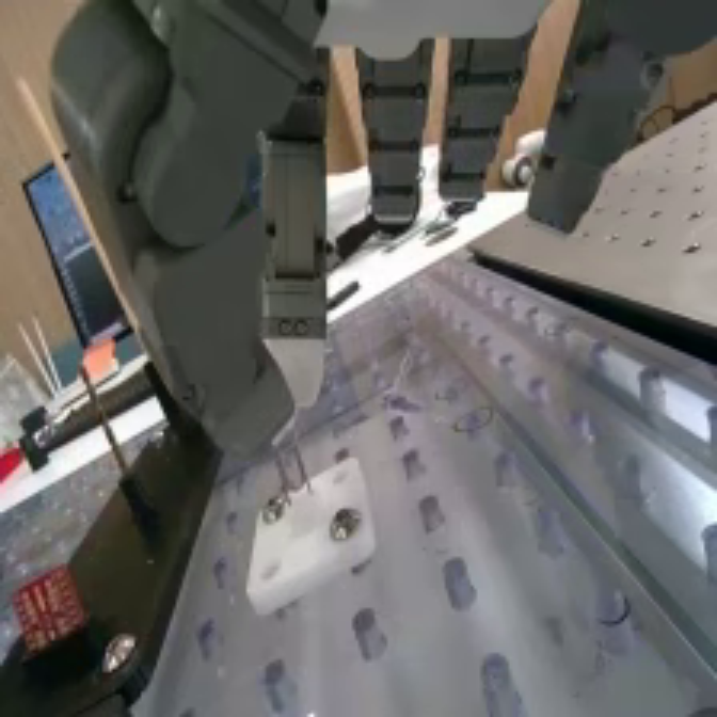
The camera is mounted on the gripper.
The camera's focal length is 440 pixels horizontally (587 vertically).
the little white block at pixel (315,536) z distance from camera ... 0.134 m
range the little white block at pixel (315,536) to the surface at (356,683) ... 0.041 m
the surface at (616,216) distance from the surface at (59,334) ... 3.046 m
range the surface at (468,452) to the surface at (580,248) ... 0.149 m
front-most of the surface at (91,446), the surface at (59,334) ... the surface at (91,446)
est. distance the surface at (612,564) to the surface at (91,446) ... 0.799 m
